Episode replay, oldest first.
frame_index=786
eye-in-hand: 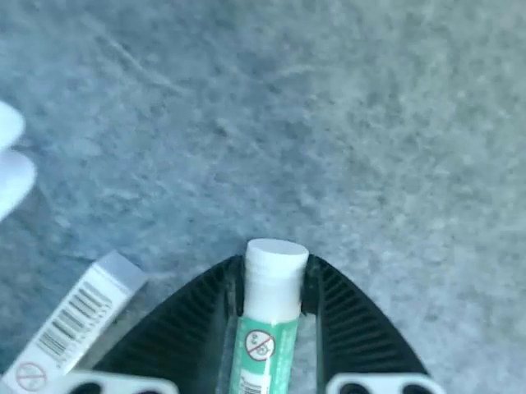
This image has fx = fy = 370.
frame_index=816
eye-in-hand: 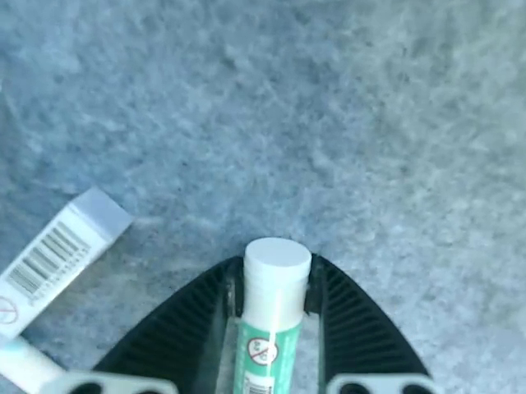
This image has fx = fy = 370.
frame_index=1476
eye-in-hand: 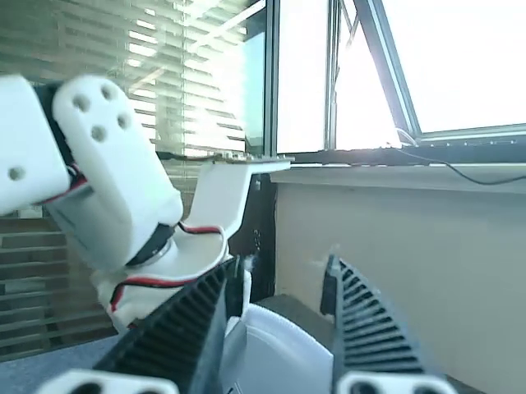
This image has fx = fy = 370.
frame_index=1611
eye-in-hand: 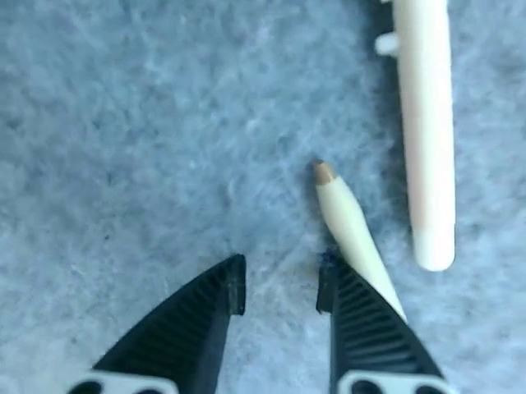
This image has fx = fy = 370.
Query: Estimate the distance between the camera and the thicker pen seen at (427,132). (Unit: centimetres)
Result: Around 9.8 cm.
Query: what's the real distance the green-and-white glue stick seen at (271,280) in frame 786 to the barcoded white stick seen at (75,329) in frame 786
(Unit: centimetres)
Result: Around 6.3 cm.
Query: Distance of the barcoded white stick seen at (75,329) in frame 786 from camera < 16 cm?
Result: Yes.
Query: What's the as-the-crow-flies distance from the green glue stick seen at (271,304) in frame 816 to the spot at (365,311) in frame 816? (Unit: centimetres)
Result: Around 2.7 cm.
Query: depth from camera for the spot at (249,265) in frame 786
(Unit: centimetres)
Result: Around 11.5 cm.
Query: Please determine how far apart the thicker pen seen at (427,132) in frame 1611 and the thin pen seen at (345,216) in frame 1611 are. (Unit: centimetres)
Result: Around 3.2 cm.
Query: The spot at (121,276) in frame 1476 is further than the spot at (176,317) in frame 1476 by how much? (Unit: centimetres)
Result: Around 6.4 cm.
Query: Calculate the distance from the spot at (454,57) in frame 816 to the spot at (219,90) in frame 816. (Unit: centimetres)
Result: Around 6.3 cm.
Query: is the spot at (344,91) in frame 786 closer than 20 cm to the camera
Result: Yes.
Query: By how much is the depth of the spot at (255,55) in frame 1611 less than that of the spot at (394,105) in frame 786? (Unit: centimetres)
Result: 2.3 cm.
